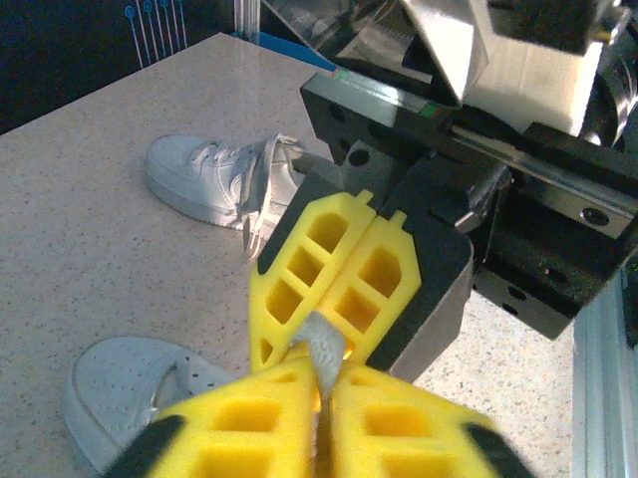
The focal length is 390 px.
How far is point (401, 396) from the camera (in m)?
0.072
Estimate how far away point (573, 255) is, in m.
0.103
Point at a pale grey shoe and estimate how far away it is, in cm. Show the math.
Pixel: (125, 378)
Edges: (69, 429), (183, 347)
Apparent size = sqrt((183 - 69)^2 + (429 - 347)^2) = 140 px
Real size: about 8.8 cm
Depth = focal length * real size / apparent size = 390 * 8.8 / 140 = 24.5 cm
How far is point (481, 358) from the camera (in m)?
0.365
